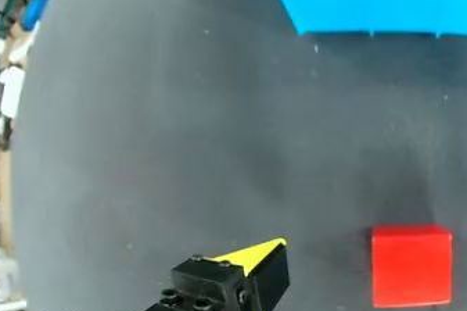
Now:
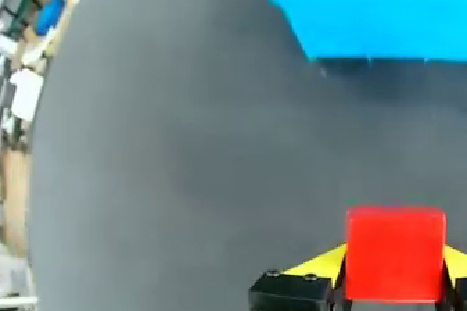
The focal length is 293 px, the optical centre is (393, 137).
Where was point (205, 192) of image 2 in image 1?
[186, 190]
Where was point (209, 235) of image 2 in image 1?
[193, 239]
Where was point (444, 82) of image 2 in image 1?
[456, 59]
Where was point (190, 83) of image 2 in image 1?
[169, 68]
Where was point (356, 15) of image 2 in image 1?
out of view
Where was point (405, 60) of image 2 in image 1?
[411, 34]
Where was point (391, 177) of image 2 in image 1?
[398, 169]
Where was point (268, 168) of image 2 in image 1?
[254, 162]
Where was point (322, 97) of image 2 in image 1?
[315, 78]
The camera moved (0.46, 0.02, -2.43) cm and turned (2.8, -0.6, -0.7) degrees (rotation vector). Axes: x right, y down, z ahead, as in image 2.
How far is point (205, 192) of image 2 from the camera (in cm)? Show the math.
Match in image 1: (186, 190)
Lens distortion: too large to triangulate
Estimated depth: about 15.4 cm
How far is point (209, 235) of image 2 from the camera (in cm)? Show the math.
Match in image 1: (193, 239)
Lens distortion: too large to triangulate
Estimated depth: about 14.9 cm
